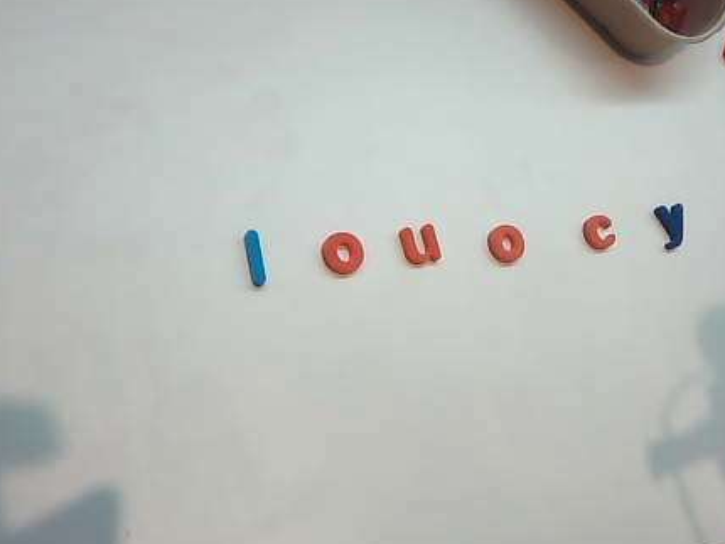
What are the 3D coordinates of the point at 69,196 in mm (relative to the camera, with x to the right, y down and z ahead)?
(-153, -39, 423)

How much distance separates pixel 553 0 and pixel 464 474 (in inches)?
14.01

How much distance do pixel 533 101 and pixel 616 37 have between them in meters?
0.095

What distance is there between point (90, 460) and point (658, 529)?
0.336 metres

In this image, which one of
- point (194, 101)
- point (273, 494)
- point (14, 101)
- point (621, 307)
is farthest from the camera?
point (621, 307)

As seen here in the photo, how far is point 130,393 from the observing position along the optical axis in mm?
400

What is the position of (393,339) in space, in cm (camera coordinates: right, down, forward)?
(1.8, 4.0, 45.1)

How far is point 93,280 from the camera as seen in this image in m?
0.413

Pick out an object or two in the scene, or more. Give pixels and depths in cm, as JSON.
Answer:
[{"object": "table", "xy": [85, 110], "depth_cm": 44.0}]

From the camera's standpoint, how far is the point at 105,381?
39.9 centimetres

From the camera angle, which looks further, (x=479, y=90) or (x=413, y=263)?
(x=479, y=90)

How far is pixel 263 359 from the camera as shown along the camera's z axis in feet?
1.395

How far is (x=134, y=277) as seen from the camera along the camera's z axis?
0.419 m

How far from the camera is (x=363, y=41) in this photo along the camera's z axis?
0.509 meters

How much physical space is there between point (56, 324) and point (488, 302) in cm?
24.4

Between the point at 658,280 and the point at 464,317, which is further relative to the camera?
the point at 658,280

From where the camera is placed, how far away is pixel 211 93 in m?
0.466

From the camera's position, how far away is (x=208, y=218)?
0.441 metres
